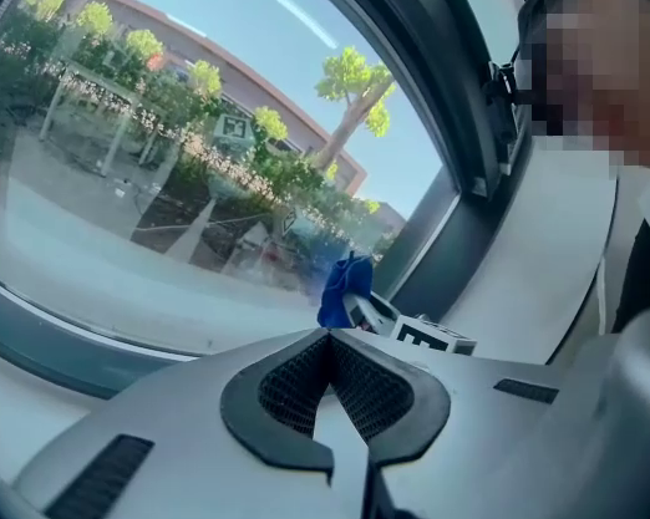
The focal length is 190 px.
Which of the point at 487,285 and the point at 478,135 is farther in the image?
the point at 487,285

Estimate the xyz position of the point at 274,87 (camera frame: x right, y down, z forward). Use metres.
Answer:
(-0.066, -0.218, 0.179)

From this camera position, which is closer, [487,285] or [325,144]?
[325,144]

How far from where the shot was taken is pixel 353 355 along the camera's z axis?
8.7cm

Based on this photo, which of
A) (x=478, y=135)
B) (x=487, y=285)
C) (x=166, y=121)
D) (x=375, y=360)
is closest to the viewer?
(x=375, y=360)

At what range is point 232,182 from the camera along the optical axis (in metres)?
0.240

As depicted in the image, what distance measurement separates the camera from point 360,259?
0.940ft

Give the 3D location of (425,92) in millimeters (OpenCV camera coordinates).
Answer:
(160, -258, 208)

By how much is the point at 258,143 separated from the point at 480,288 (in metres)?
0.522

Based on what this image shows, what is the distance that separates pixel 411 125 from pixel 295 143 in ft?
0.731

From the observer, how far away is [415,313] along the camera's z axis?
443mm

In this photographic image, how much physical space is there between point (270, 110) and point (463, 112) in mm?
308

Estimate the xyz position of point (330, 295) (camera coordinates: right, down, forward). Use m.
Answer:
(0.009, 0.058, 0.302)

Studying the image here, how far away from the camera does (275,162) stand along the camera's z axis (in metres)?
0.249

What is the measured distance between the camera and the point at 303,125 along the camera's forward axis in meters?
0.226

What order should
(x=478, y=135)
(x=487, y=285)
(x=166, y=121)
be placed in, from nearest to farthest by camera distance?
(x=166, y=121), (x=478, y=135), (x=487, y=285)

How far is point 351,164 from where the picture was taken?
0.971ft

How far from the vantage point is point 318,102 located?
0.693 ft

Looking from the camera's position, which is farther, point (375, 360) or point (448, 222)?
point (448, 222)

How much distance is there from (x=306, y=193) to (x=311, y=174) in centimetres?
3.3

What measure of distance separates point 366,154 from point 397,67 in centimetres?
15.2

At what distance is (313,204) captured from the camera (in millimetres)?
320

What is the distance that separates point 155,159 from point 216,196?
3.91 inches
